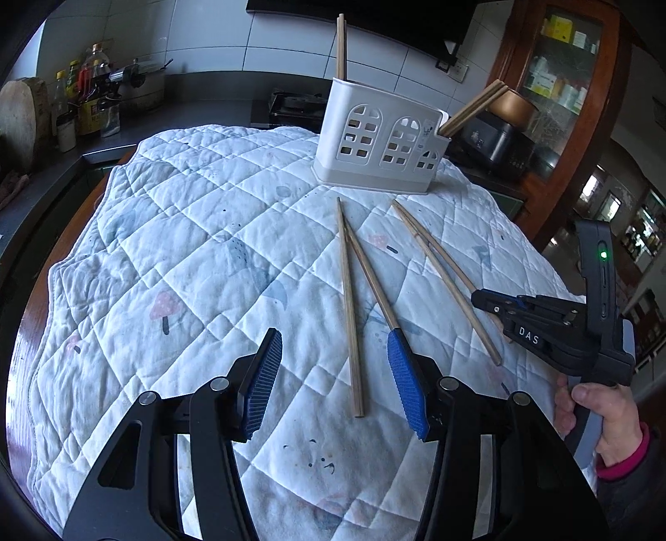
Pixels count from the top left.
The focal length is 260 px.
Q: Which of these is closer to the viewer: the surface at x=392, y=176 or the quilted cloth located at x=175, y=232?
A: The quilted cloth located at x=175, y=232.
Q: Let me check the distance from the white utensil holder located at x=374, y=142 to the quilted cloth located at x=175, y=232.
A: ~25.9 cm.
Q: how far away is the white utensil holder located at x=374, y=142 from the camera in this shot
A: ~30.3 cm.
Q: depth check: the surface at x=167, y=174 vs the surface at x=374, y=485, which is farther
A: The surface at x=167, y=174.
